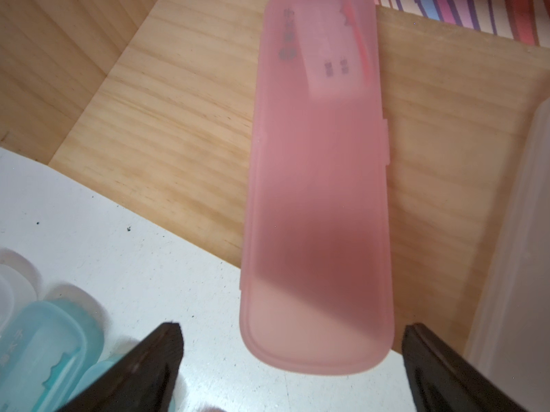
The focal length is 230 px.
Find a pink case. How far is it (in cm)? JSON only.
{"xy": [317, 318], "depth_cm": 11.0}
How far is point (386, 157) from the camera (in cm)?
14.0
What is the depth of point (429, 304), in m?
0.120
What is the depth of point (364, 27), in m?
0.153
